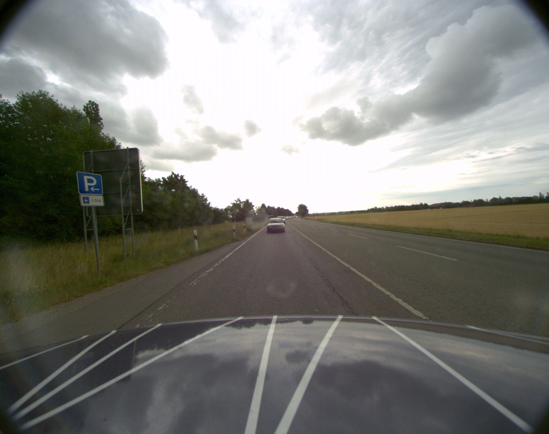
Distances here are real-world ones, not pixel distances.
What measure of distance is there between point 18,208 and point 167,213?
11451 millimetres

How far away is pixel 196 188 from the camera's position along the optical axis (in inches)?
1789

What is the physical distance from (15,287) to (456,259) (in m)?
12.6

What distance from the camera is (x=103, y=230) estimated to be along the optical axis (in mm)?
16216

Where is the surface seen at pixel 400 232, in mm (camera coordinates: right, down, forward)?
(9893, 1090, 15280)

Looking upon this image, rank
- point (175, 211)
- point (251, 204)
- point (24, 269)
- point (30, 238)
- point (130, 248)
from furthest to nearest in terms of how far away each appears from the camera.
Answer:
point (251, 204) → point (175, 211) → point (30, 238) → point (130, 248) → point (24, 269)

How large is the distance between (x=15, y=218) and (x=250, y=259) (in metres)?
13.6

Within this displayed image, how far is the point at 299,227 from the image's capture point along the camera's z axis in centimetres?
2575

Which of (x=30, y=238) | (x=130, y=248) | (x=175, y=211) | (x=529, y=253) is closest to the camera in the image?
(x=529, y=253)

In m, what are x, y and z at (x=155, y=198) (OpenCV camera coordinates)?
(-13.71, -2.30, 22.02)

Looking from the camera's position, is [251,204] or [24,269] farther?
[251,204]

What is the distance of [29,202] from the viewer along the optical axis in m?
10.3

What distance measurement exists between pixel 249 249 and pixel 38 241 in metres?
14.0

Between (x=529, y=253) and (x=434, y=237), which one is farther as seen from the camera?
(x=434, y=237)

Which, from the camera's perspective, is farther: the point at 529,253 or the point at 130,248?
the point at 130,248

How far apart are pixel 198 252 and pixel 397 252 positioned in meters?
8.88

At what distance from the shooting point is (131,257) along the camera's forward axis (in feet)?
27.3

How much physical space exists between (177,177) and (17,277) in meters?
43.2

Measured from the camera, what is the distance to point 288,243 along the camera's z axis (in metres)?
11.8

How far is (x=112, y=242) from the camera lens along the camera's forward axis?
42.3ft

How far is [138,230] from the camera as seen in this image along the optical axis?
18.9m

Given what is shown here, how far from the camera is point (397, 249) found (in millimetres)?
8703

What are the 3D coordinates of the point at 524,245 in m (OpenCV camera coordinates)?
(10.05, 1.08, 7.79)
